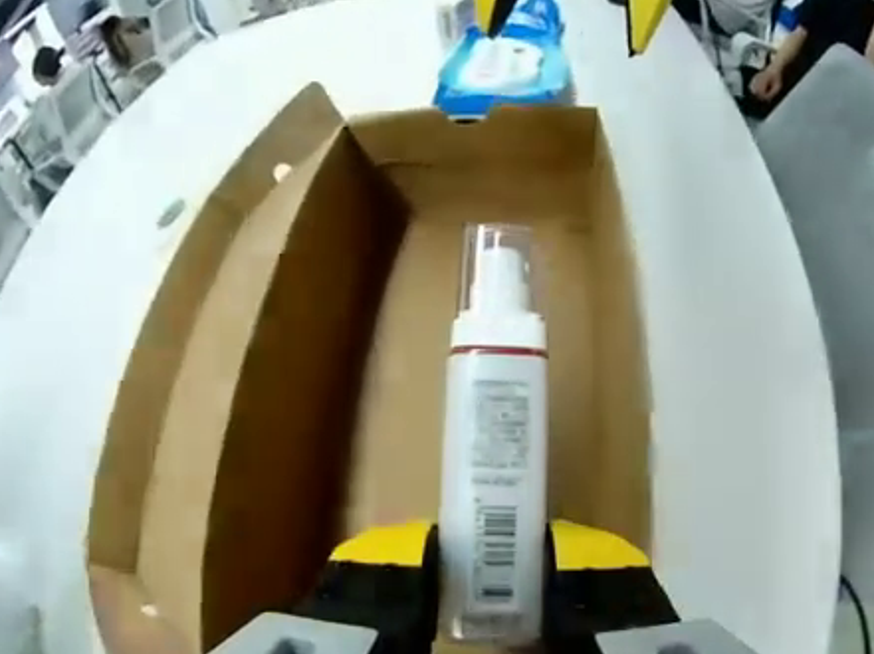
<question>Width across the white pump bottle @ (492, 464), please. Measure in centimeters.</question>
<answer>Probably around 2.7 centimeters.</answer>
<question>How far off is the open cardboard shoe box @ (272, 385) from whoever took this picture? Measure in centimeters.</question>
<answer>The depth is 17.1 centimeters.</answer>
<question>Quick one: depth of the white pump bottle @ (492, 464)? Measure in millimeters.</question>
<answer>I'd estimate 103 millimeters.</answer>
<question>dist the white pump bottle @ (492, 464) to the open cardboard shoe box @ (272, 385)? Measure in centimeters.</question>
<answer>Estimated: 12.0 centimeters.</answer>
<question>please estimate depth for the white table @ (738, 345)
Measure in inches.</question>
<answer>9.3 inches.</answer>
